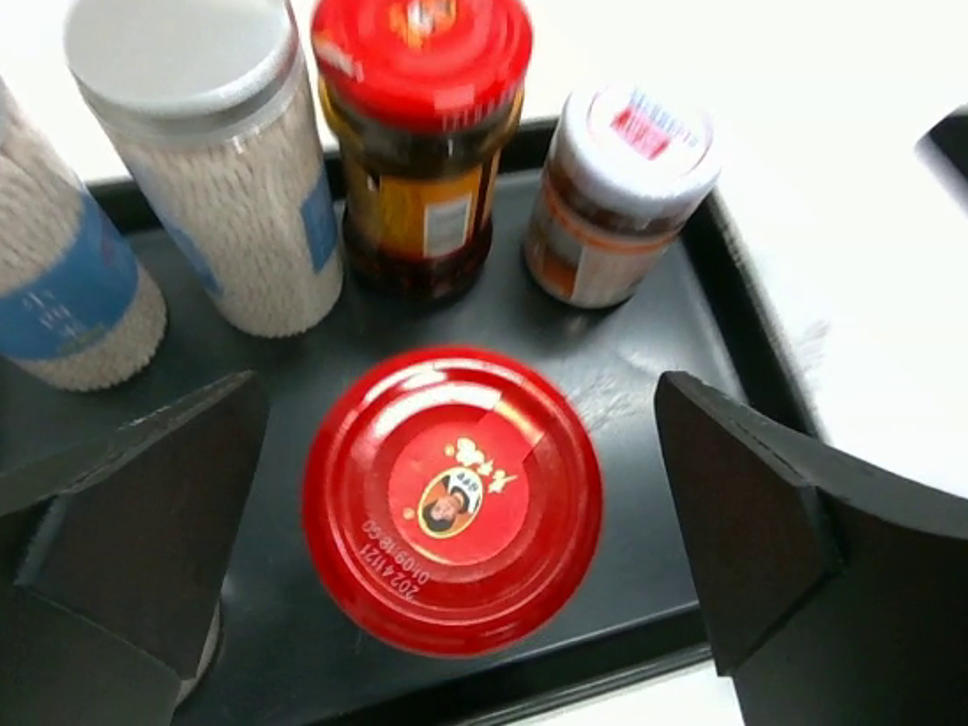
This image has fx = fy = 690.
Which is the closer of the two, the black tray located at (294, 665) or the round red-lidded jar located at (451, 506)?
A. the black tray
B. the round red-lidded jar
B. the round red-lidded jar
Teleop here, how wide is the round red-lidded jar located at (451, 506) so I can set the jaws?
A. 1.0 in
B. 1.6 in
C. 2.5 in
D. 4.1 in
C. 2.5 in
Depth estimate for the silvery-lidded jar located at (184, 55), please.
A. 6.7 in
B. 12.7 in
C. 23.8 in
A. 6.7 in
What distance is there between the round red-lidded jar located at (451, 506) and the black tray located at (294, 665)?
A. 12.7 in
B. 5.8 in
B. 5.8 in
